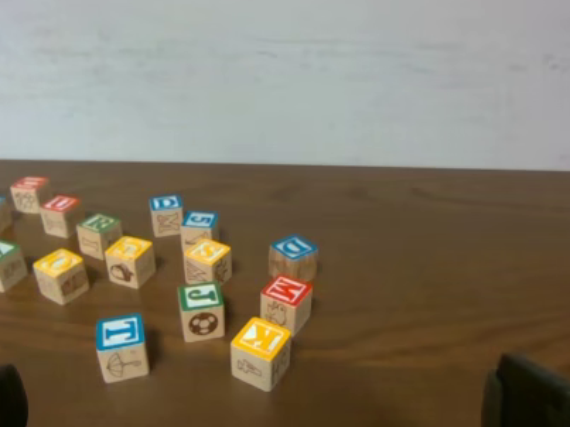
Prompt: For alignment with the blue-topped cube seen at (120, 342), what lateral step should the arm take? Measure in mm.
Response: 84 mm to the left

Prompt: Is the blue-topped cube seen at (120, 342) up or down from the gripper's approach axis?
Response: down

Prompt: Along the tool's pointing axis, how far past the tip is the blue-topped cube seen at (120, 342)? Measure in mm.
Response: approx. 167 mm

